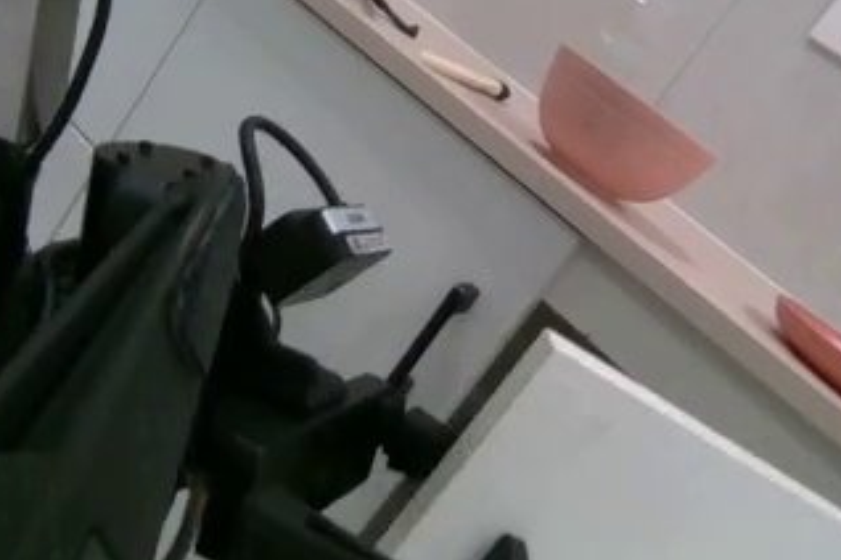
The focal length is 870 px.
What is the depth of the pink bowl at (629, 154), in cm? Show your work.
Actual span ≈ 12.1 cm
Edge pixels: (543, 91), (677, 190)
Span in pixels = √((677 − 543)² + (190 − 91)²) = 167 px
Distance from the camera = focal length × actual span / span in pixels = 870 × 12.1 / 167 = 63.0 cm
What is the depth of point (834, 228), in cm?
106.1
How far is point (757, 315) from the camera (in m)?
0.584
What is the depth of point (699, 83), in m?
1.137
